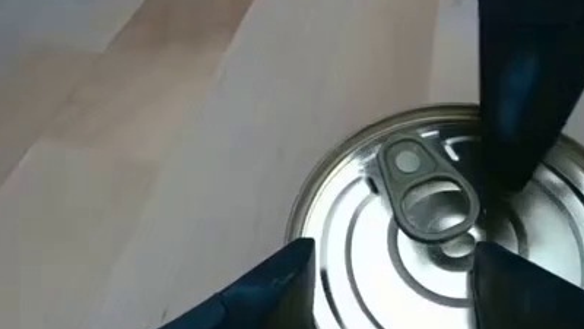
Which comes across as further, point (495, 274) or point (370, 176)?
point (370, 176)

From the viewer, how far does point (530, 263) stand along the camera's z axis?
8.6 centimetres

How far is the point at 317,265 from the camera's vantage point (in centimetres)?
10.5

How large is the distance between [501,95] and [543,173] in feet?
0.082

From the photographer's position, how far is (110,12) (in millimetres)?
196

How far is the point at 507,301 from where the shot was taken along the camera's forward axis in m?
0.082

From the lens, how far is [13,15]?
0.193 meters

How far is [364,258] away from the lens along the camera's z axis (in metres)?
0.104

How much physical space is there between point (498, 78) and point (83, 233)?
119mm

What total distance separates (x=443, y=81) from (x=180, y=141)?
0.101m

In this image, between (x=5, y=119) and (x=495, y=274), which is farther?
(x=5, y=119)

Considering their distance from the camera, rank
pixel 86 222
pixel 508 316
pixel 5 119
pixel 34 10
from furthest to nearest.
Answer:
pixel 34 10
pixel 5 119
pixel 86 222
pixel 508 316

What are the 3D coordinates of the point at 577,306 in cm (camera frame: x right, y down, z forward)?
(4.4, 2.2, 6.8)

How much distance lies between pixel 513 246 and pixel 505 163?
1.9cm

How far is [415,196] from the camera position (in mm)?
109

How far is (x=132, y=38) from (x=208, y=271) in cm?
10.0

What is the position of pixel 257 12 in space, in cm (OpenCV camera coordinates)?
(-1.3, -6.2, 20.0)

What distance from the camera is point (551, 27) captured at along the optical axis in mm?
87

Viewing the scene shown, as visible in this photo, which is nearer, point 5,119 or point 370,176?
point 370,176

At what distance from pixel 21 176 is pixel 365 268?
0.363 ft

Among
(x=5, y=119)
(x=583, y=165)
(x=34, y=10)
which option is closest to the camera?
(x=583, y=165)

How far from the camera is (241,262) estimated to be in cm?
13.7

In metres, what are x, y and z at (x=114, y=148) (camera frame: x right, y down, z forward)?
(-0.056, -0.005, 0.159)
